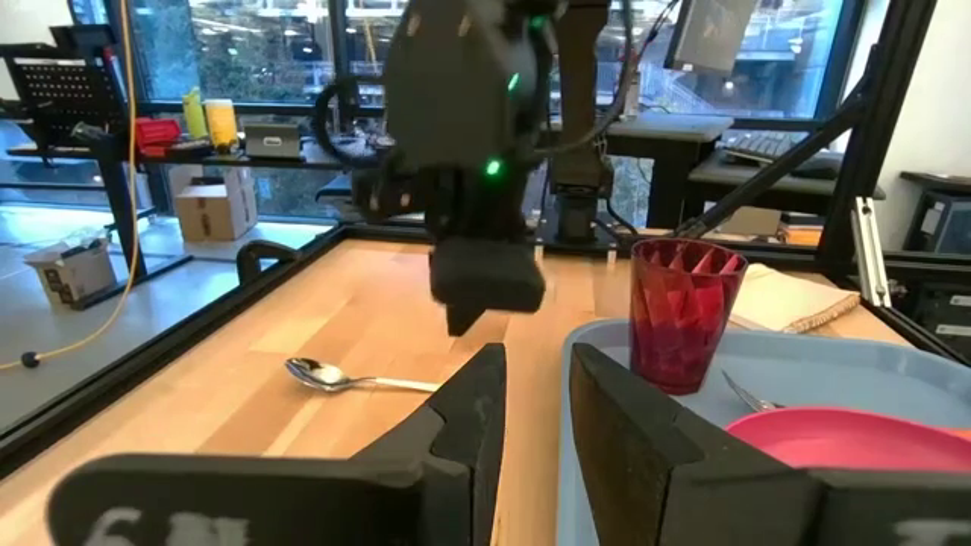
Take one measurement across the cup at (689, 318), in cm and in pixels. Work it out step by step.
Physical size ≈ 7.5 cm
Opposite edges: (631, 297), (722, 330)
Apparent size = √((722 − 631)² + (330 − 297)²) = 97 px
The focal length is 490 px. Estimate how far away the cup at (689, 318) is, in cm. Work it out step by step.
Depth = focal length × physical size ÷ apparent size = 490 × 7.5 ÷ 97 = 37.9 cm
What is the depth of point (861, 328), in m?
0.54
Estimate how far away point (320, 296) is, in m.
0.58
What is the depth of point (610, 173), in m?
0.72
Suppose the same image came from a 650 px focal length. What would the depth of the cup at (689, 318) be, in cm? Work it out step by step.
Depth = focal length × physical size ÷ apparent size = 650 × 7.5 ÷ 97 = 50.3 cm
